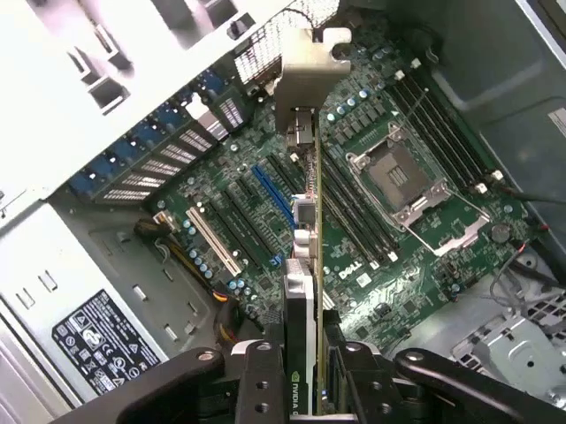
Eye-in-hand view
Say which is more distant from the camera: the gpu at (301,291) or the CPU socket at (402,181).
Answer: CPU socket
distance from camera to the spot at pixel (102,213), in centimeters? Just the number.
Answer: 29.3
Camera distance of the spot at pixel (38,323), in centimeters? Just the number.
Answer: 24.0
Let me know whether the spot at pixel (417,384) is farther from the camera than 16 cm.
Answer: no
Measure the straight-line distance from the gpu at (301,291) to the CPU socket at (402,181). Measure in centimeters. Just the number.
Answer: 27.8
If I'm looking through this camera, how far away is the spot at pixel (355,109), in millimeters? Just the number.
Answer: 374
